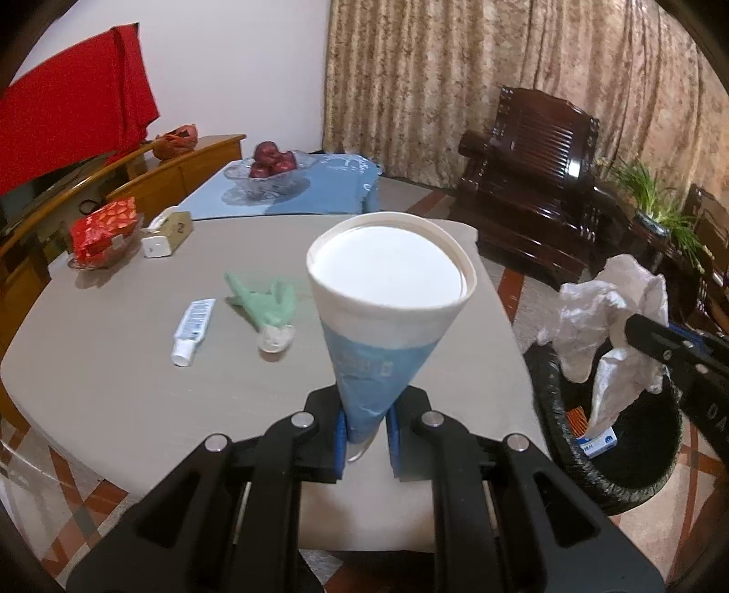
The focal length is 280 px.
<question>Can you tell how far pixel (366, 329) is from the camera, in millimeters? Roughly is fine.</question>
<answer>Approx. 67mm.</answer>
<question>In the actual world, pixel (342, 489) is how far from pixel (288, 409), in millimeters? Roughly is fine.</question>
<answer>Approx. 110mm.</answer>
<question>What's the depth to pixel (343, 310), in millimeters? Roughly is fine.</question>
<answer>Approx. 67mm.</answer>
<question>which one closer to camera, pixel (430, 61) or pixel (237, 360)?</question>
<answer>Pixel (237, 360).</answer>
